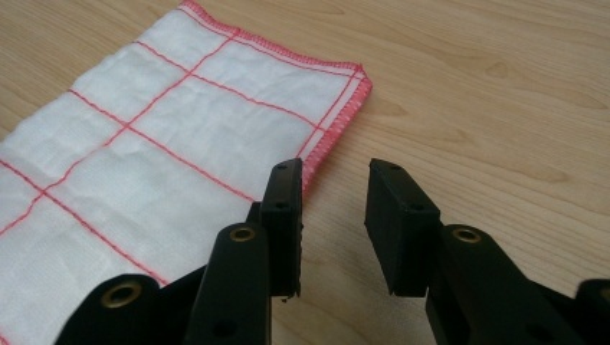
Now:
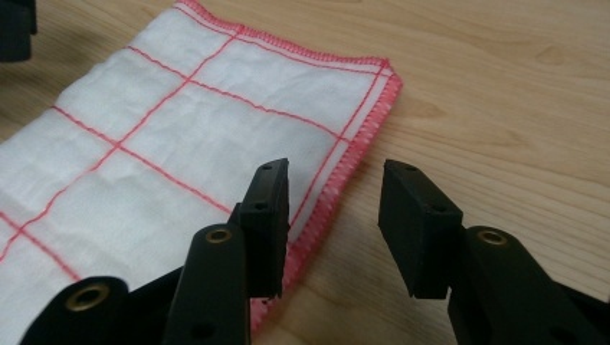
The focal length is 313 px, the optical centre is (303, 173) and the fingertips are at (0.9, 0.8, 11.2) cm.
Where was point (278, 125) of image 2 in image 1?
[266, 115]
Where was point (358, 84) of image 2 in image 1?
[336, 84]
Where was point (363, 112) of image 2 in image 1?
[337, 107]
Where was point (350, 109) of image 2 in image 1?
[327, 105]
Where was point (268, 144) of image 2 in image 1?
[257, 130]
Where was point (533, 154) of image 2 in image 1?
[475, 149]
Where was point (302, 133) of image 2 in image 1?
[286, 122]
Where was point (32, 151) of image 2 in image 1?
[52, 127]
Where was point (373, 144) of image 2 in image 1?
[344, 134]
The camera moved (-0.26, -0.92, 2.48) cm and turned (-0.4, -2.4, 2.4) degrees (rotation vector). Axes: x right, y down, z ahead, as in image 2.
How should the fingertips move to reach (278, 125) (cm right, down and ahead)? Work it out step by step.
Same point in image 1: (266, 115)
Lens distortion: small
Without the rotation = (266, 115) rotated by (0.4, 2.4, -2.4) degrees = (277, 114)
Parallax in y = 114 − 125 = -11 px
Pixels from centre = 114 − 173 = -59 px
Depth = (focal length × move down − pixels from centre × move ahead) ÷ parallax = (313 × (-0.92) − (-59) × 2.48) ÷ (-11) = (-287.96 − (-146.32)) ÷ (-11) = -141.64 ÷ (-11) = 12.9 cm
Right of the camera = (x − centre x) × depth ÷ focal length = (278 − 303) × 12.9 ÷ 313 = -1.0 cm
Down from the camera = (y − centre y) × depth ÷ focal length = (125 − 173) × 12.9 ÷ 313 = -2.0 cm
From the fingertips = (right, down, depth) − fingertips = (-1.0, -2.0, 12.9) − (0.9, 0.8, 11.2) = (-1.9, -2.8, 1.7) cm
Between the fingers? no
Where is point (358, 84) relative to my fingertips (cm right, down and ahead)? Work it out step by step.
Same point in image 1: (336, 84)
Lens distortion: small, but the point shifts too little to triangulate reliably
Depth ≈ 13.8 cm
Right of the camera = (x − centre x) × depth ÷ focal length = (358 − 303) × 13.8 ÷ 313 = 2.4 cm
Down from the camera = (y − centre y) × depth ÷ focal length = (84 − 173) × 13.8 ÷ 313 = -3.9 cm
From the fingertips = (right, down, depth) − fingertips = (2.4, -3.9, 13.8) − (0.9, 0.8, 11.2) = (1.5, -4.7, 2.6) cm
Between the fingers? no
